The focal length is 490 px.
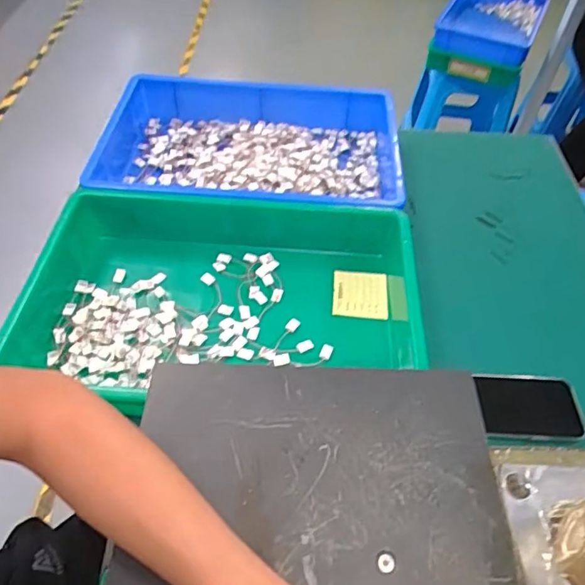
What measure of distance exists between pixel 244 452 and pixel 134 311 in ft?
0.894

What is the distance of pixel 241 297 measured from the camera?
63.1cm

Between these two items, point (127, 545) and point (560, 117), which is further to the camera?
point (560, 117)

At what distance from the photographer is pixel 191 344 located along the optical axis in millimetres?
579

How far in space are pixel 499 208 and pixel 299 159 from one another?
323mm

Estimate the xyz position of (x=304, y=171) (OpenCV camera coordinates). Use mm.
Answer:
(18, -189, 765)

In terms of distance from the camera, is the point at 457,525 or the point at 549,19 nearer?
the point at 457,525

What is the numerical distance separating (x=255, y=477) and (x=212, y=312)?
0.260 m

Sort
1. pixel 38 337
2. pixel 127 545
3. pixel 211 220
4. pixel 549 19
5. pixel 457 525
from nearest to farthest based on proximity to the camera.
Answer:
1. pixel 127 545
2. pixel 457 525
3. pixel 38 337
4. pixel 211 220
5. pixel 549 19

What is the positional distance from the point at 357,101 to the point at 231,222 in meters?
0.339

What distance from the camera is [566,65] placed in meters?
1.741

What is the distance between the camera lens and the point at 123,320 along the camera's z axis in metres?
0.600

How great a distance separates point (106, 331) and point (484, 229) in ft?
1.817

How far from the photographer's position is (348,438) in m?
0.420

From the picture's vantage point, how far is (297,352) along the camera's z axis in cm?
58.5

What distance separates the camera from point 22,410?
13.65 inches

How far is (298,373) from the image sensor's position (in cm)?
46.5

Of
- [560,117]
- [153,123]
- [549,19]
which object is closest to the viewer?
[153,123]

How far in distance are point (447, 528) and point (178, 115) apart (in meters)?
0.792

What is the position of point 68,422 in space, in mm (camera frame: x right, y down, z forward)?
(-162, 94, 352)

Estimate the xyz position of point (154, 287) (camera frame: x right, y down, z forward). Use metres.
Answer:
(-0.179, -0.006, 0.633)

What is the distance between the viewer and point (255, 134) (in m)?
0.829

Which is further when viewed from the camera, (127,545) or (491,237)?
(491,237)
